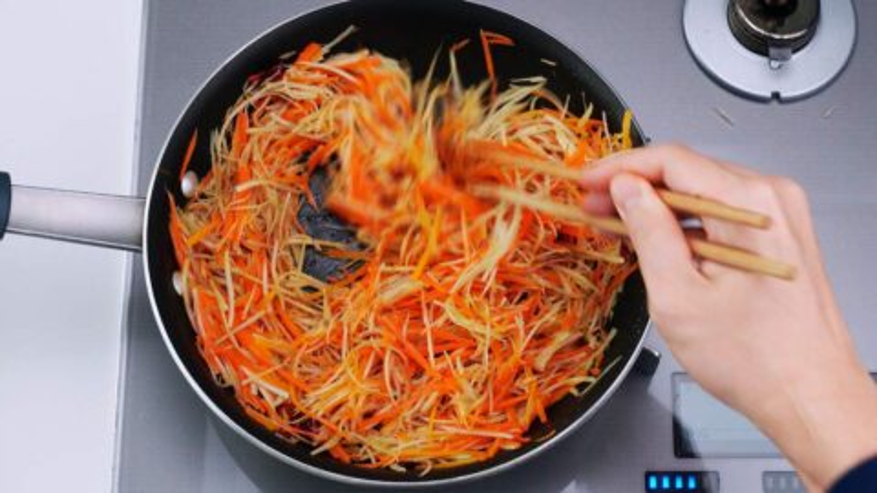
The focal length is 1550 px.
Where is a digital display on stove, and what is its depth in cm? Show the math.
Position in the image: (711, 426)
Opposite edges: (673, 402), (779, 455)
Apparent size = √((779 − 673)² + (455 − 402)²) = 119 px
Real size ≈ 7.2 cm
Distance = focal length × real size / apparent size = 1550 × 7.2 / 119 = 93.8 cm
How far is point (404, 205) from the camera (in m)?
0.88
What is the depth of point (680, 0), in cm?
102.6
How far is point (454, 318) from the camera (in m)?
0.91
